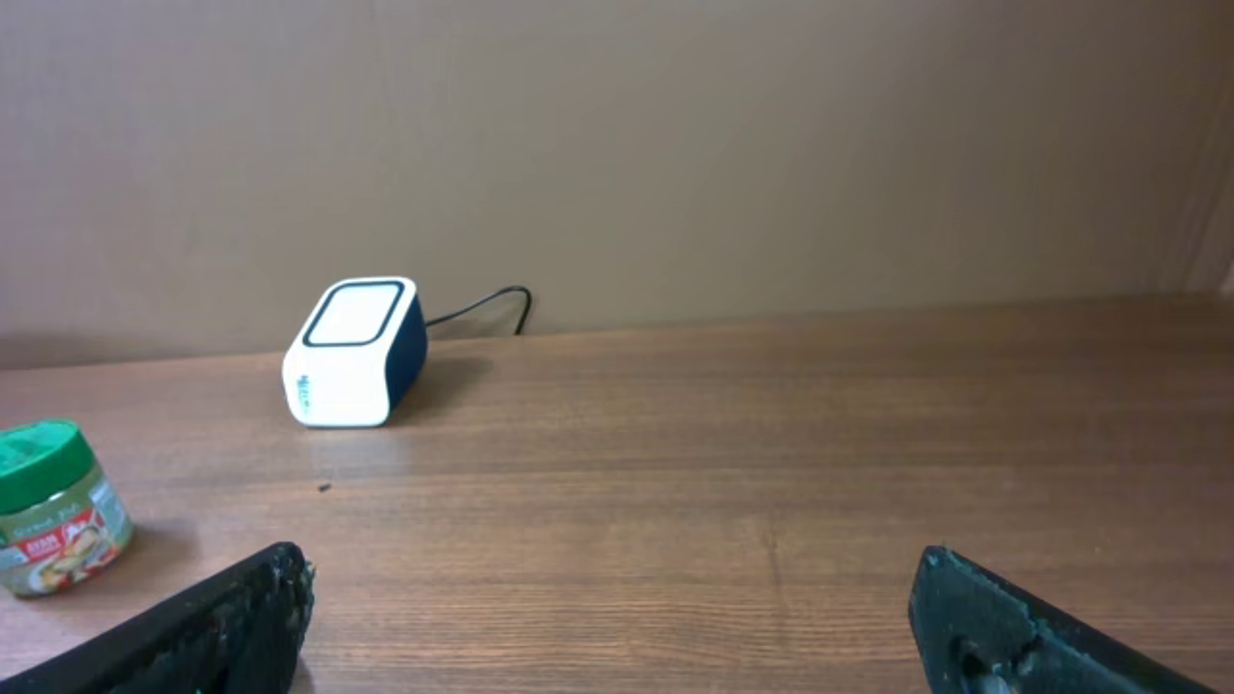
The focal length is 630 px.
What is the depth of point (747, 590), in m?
0.325
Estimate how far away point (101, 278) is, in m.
0.653
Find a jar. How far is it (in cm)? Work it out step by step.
Position in the image: (66, 527)
Opposite edges: (66, 421), (66, 585)
Size in pixels = 585 - 421 = 164 px
Actual size ≈ 9.6 cm
Distance = focal length · actual size / size in pixels = 630 · 9.6 / 164 = 36.9 cm
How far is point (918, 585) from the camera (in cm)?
9.4
